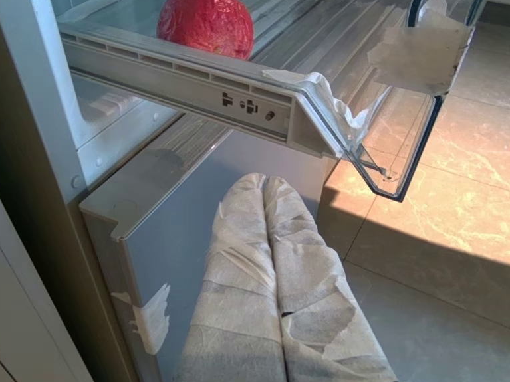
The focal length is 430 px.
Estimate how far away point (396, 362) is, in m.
1.123
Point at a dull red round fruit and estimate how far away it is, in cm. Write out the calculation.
Position in the image: (205, 17)
Opposite edges: (163, 6), (252, 28)
Span in pixels = √((252 - 163)² + (28 - 6)²) = 92 px
Real span ≈ 7.1 cm
Depth = focal length · real span / span in pixels = 430 · 7.1 / 92 = 33.2 cm
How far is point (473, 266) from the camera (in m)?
1.341
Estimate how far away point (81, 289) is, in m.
0.413
